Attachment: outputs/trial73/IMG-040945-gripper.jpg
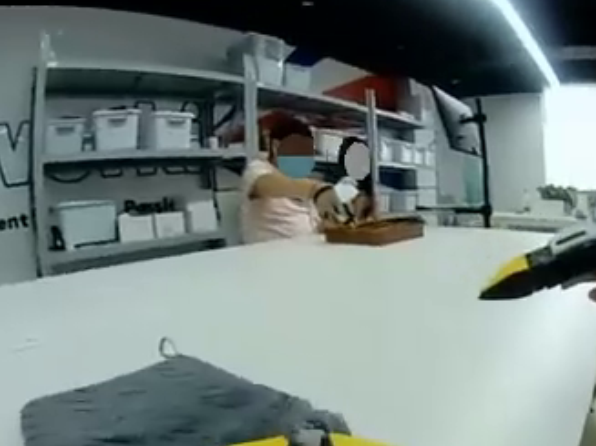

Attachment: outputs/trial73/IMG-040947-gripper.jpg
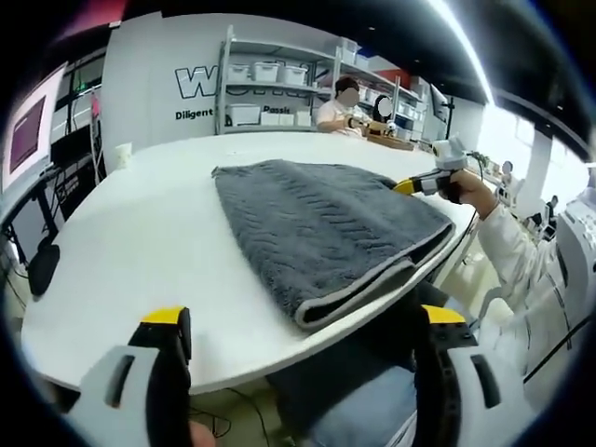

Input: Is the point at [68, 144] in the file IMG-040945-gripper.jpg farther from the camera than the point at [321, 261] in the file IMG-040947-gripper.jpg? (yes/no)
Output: Yes.
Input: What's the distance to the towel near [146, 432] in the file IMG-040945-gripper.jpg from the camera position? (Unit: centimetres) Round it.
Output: Roughly 23 centimeters.
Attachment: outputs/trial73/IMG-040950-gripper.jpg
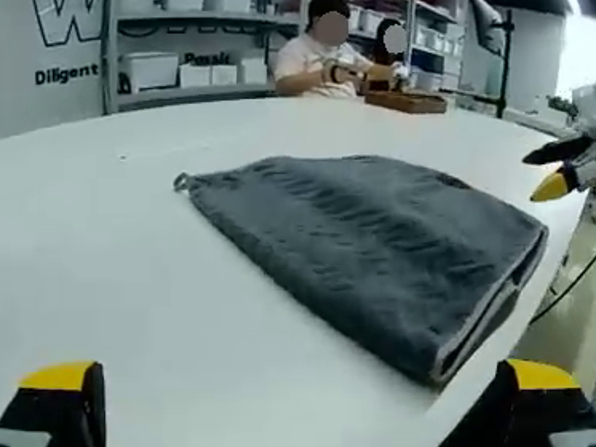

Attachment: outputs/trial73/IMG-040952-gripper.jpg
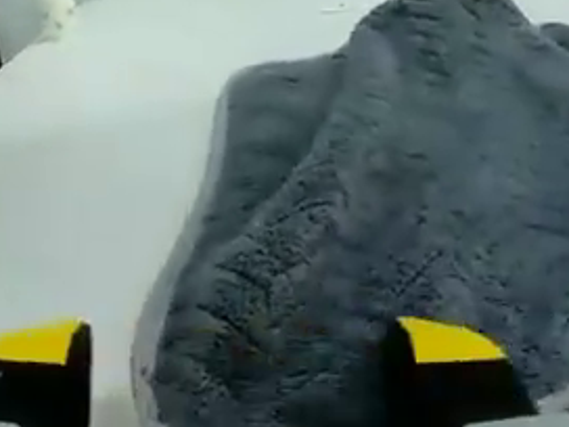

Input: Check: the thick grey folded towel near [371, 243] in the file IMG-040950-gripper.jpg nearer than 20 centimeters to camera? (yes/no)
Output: No.
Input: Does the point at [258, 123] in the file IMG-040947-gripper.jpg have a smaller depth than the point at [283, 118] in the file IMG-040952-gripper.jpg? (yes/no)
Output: No.
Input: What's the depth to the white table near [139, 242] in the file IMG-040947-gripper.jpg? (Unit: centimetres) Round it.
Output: Roughly 19 centimeters.
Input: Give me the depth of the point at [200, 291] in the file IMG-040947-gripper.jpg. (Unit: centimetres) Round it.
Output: Roughly 15 centimeters.
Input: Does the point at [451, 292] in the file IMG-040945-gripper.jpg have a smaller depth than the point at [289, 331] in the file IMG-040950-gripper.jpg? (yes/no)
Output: No.
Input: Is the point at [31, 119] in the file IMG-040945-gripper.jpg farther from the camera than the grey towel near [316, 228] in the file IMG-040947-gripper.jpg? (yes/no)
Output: Yes.
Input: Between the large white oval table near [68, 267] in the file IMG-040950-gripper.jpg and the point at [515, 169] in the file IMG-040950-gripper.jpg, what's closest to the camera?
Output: The large white oval table near [68, 267] in the file IMG-040950-gripper.jpg.
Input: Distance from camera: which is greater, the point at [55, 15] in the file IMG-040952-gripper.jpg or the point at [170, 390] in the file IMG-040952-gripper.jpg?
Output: The point at [55, 15] in the file IMG-040952-gripper.jpg.
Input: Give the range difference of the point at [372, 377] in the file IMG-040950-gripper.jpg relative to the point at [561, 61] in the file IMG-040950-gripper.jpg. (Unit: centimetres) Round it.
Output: Roughly -351 centimeters.
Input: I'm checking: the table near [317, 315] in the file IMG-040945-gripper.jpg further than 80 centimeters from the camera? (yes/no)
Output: No.
